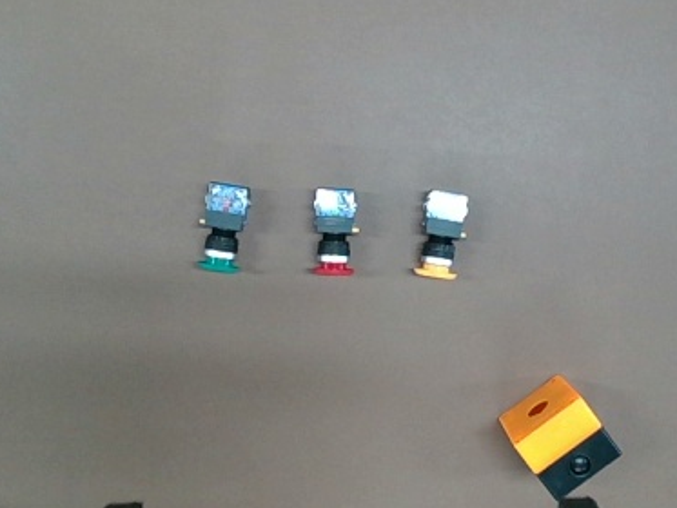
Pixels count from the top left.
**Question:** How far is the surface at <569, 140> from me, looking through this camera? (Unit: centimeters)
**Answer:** 63.3

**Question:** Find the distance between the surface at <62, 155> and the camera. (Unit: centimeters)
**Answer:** 65.5

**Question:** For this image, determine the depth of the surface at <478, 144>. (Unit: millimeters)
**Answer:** 637

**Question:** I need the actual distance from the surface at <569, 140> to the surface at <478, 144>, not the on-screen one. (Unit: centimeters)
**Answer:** 8.4

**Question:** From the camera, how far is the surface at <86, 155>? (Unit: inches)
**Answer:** 25.7

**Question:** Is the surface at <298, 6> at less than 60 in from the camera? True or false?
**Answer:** True.

